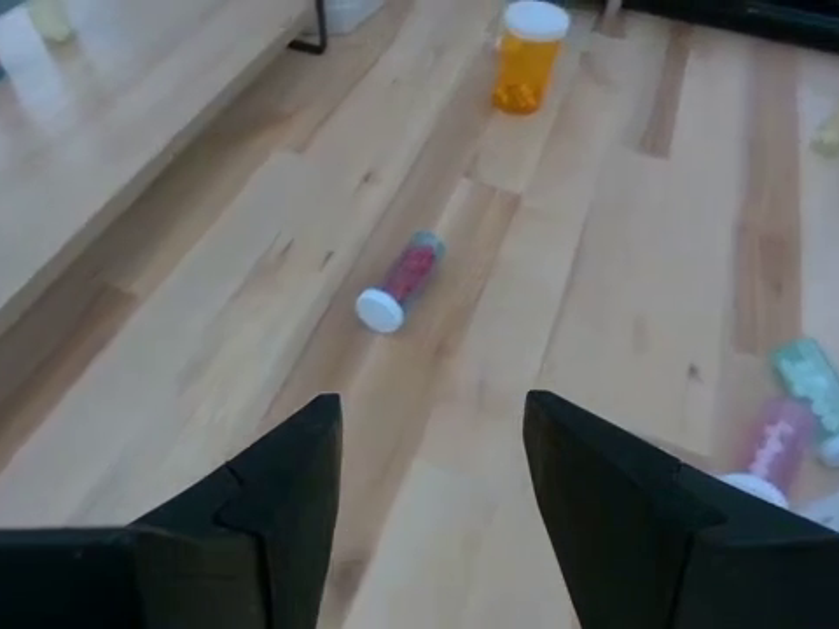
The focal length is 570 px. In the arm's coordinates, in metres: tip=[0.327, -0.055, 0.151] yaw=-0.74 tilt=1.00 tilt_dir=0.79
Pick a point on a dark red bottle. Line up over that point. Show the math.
Dark red bottle: pixel (401, 278)
Spot straight below the gripper: (383, 596)
Error right in the picture ≈ 0.009 m
Error up in the picture ≈ 0.158 m
Picture right, in the arm's axes = (cos(yaw), sin(yaw)) = (cos(-0.74), sin(-0.74)) = (0.738, -0.674)
Picture up, in the arm's axes = (-sin(yaw), cos(yaw)) = (0.674, 0.738)
Move = error right × picture right + error up × picture up = 0.009 × (0.738, -0.674) + 0.158 × (0.674, 0.738) = (0.113, 0.111) m
New position = tip + move = (0.327, -0.055) + (0.113, 0.111) = (0.440, 0.056) m
Length of the move = √(0.113² + 0.111²) = 0.158 m
Lined up before moving (within 0.02 m)? 0.158 ≥ 0.02, so no
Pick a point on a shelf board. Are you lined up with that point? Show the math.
Shelf board: pixel (79, 158)
Spot straight below the gripper: (383, 596)
Error right in the picture ≈ -0.178 m
Error up in the picture ≈ 0.219 m
Picture right, in the arm's axes = (cos(yaw), sin(yaw)) = (cos(-0.74), sin(-0.74)) = (0.738, -0.674)
Picture up, in the arm's axes = (-sin(yaw), cos(yaw)) = (0.674, 0.738)
Move = error right × picture right + error up × picture up = -0.178 × (0.738, -0.674) + 0.219 × (0.674, 0.738) = (0.016, 0.282) m
New position = tip + move = (0.327, -0.055) + (0.016, 0.282) = (0.343, 0.227) m
Length of the move = √(0.016² + 0.282²) = 0.282 m
Lined up (within 0.02 m)? 0.282 ≥ 0.02, so no
